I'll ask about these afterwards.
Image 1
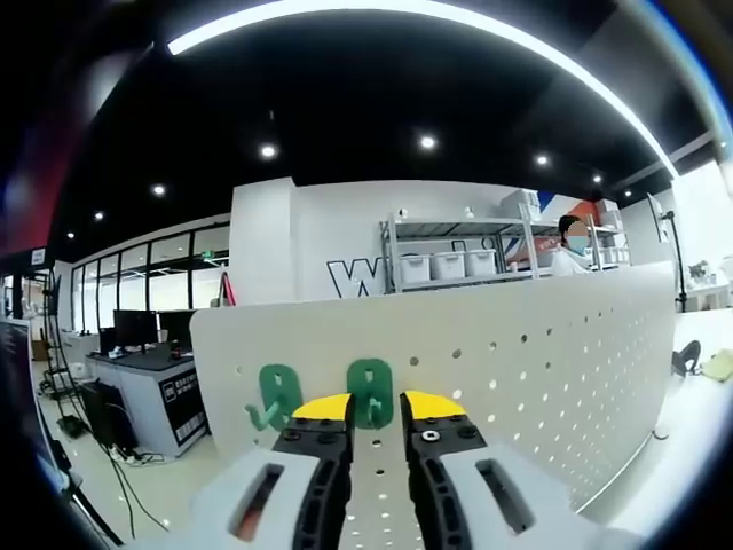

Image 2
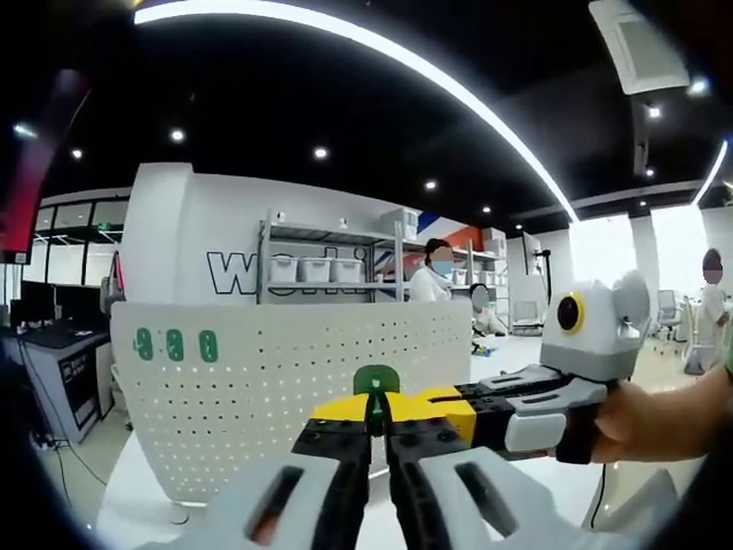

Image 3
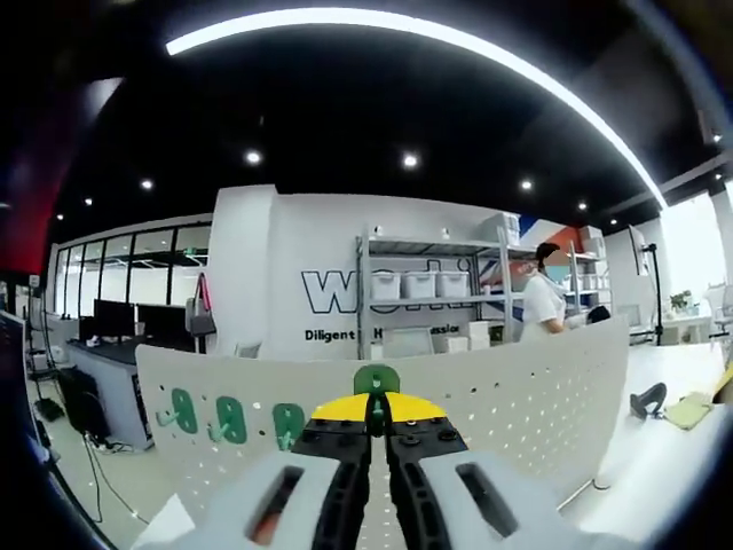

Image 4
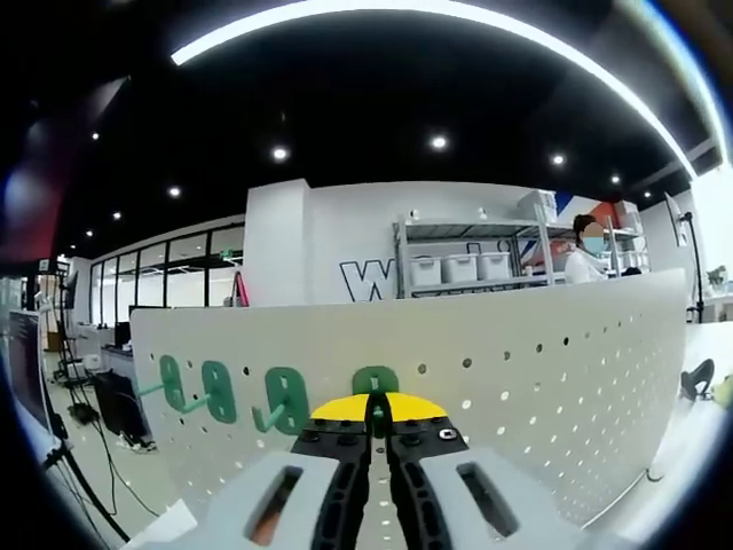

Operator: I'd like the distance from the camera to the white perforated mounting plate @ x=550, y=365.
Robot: 11.9cm
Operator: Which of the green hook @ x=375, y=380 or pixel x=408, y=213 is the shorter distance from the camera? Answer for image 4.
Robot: the green hook @ x=375, y=380
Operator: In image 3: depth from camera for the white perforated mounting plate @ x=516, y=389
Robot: 19.0cm
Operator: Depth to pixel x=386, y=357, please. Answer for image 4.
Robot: 12.3cm
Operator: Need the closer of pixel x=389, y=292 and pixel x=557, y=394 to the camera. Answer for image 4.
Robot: pixel x=557, y=394
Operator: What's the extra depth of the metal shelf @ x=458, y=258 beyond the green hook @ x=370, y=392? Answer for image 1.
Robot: 196.8cm
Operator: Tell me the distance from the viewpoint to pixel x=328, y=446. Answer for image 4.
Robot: 6.1cm
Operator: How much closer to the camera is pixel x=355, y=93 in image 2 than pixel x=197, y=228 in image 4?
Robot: 132.1cm
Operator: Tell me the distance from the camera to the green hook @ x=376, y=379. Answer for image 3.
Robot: 12.4cm
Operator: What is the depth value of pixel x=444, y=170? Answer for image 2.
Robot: 315.7cm
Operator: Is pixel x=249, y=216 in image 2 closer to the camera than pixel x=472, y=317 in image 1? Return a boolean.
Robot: false
